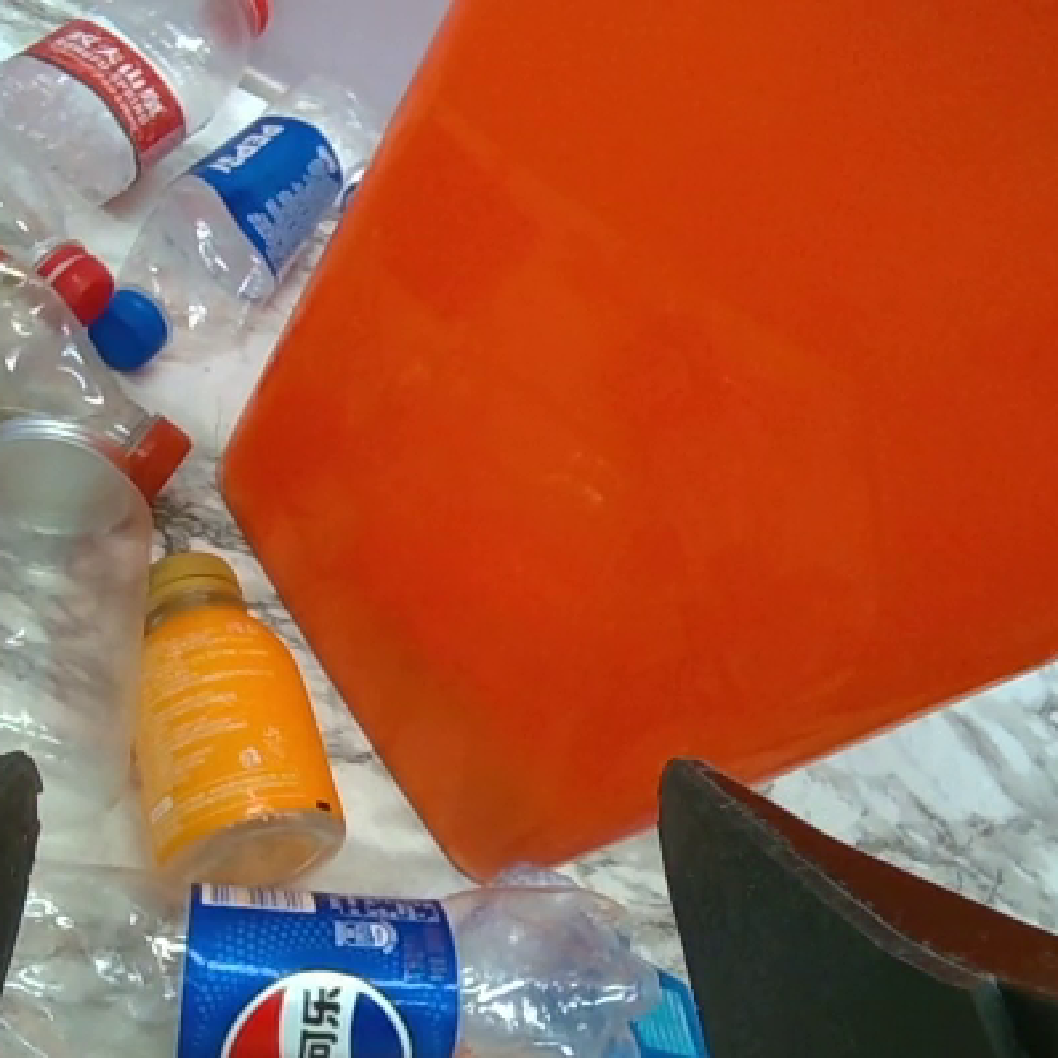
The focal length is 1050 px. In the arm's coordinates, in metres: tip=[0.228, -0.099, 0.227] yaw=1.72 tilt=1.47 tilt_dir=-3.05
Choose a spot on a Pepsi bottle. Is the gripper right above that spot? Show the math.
Pepsi bottle: at (147, 982)
Going straight down, the gripper lands at: (36, 1039)
Error right in the image ≈ 0.023 m
Error up in the image ≈ 0.015 m
Image right, in the arm's axes = (cos(yaw), sin(yaw)) = (cos(1.72), sin(1.72)) = (-0.149, 0.989)
Image up, in the arm's axes = (-sin(yaw), cos(yaw)) = (-0.989, -0.149)
Move = error right × image right + error up × image up = 0.023 × (-0.149, 0.989) + 0.015 × (-0.989, -0.149) = (-0.018, 0.021) m
Target = tip + move = (0.228, -0.099) + (-0.018, 0.021) = (0.210, -0.078) m
Distance to move = √((-0.018)² + 0.021²) = 0.028 m
Lined up (within 0.02 m)? 0.028 ≥ 0.02, so no
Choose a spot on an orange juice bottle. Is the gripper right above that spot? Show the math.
Orange juice bottle: at (240, 798)
Going straight down, the gripper lands at: (36, 1039)
Error right in the image ≈ 0.042 m
Error up in the image ≈ 0.070 m
Image right, in the arm's axes = (cos(yaw), sin(yaw)) = (cos(1.72), sin(1.72)) = (-0.149, 0.989)
Image up, in the arm's axes = (-sin(yaw), cos(yaw)) = (-0.989, -0.149)
Move = error right × image right + error up × image up = 0.042 × (-0.149, 0.989) + 0.070 × (-0.989, -0.149) = (-0.075, 0.031) m
Target = tip + move = (0.228, -0.099) + (-0.075, 0.031) = (0.153, -0.068) m
Distance to move = √((-0.075)² + 0.031²) = 0.081 m
Lined up (within 0.02 m)? 0.081 ≥ 0.02, so no
